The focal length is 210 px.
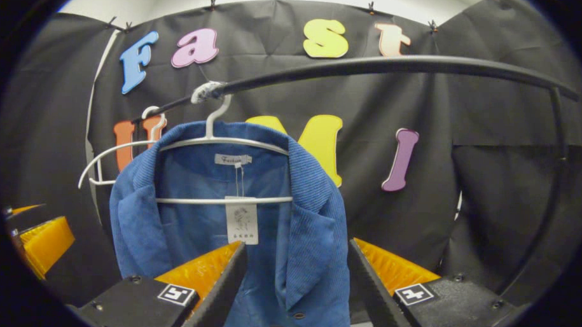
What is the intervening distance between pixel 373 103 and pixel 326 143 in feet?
0.915

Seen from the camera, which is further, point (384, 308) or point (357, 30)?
point (357, 30)

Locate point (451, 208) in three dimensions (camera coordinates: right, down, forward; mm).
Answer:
(785, 251, 744)

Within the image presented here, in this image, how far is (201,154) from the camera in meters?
0.264

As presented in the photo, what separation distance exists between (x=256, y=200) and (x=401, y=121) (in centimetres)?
73.2

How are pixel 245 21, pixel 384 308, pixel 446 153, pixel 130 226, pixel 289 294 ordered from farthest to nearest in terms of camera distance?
pixel 446 153
pixel 245 21
pixel 289 294
pixel 130 226
pixel 384 308

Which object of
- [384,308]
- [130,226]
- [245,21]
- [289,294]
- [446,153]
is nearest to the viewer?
[384,308]

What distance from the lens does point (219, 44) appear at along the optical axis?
2.120 ft

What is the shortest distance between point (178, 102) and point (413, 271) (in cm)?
38.8

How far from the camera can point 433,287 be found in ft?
0.200

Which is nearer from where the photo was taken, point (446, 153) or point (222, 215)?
point (222, 215)

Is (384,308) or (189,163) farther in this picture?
(189,163)

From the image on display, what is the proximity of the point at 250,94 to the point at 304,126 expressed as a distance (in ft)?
0.776

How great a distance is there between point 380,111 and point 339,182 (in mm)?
366

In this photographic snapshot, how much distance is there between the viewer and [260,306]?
0.982 feet

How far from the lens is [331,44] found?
0.711 m

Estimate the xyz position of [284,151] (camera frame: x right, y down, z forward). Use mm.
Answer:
(-9, -19, 268)

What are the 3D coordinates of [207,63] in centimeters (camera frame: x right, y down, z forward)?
(-32.4, -43.3, 65.0)

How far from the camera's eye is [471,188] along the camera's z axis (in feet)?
2.092

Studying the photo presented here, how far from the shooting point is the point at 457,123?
71.0 cm

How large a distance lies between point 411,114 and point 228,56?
800mm

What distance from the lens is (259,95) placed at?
0.686 m

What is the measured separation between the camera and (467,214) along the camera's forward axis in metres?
0.664
